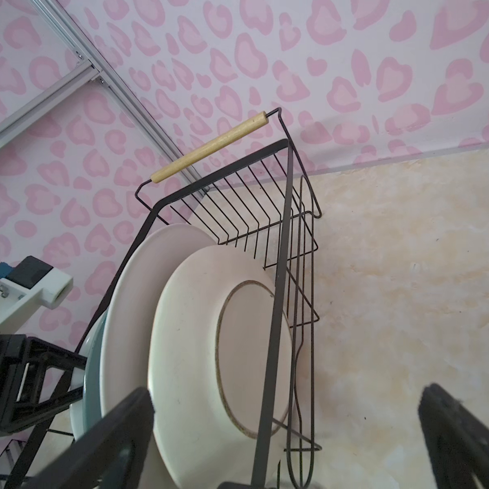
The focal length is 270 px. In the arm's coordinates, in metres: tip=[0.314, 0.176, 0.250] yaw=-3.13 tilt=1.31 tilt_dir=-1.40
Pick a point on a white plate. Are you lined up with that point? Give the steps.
White plate: at (214, 311)
Going straight down, the gripper lands at: (415, 487)
Gap right in the image ≈ -0.095 m
Gap up in the image ≈ 0.096 m
Image right, in the arm's axes = (cos(yaw), sin(yaw)) = (cos(-3.13), sin(-3.13)) = (-1.000, -0.012)
Image up, in the arm's axes = (-sin(yaw), cos(yaw)) = (0.012, -1.000)
Move = gap right × image right + gap up × image up = -0.095 × (-1.000, -0.012) + 0.096 × (0.012, -1.000) = (0.096, -0.095) m
Target = tip + move = (0.314, 0.176) + (0.096, -0.095) = (0.410, 0.081) m
Length of the move = √(0.096² + (-0.095)²) = 0.135 m
Lined up (within 0.02 m)? 0.135 ≥ 0.02, so no
